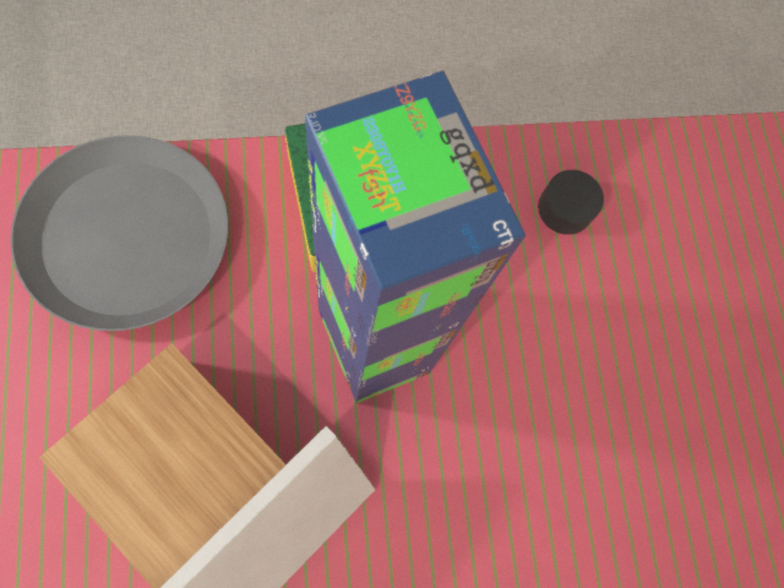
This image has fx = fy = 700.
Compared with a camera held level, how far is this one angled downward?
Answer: 72°.
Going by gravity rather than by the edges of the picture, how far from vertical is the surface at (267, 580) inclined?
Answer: 27°.
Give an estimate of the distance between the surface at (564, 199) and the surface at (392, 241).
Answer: 12 inches.
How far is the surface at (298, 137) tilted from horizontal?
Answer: 0°.
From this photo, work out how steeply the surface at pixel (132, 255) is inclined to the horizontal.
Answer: 0°.
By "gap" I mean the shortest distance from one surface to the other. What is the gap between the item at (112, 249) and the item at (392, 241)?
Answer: 3 inches.
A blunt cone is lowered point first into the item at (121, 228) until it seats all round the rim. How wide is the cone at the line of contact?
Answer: 5 inches.
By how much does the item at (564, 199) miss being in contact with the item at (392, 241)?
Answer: 5 inches.
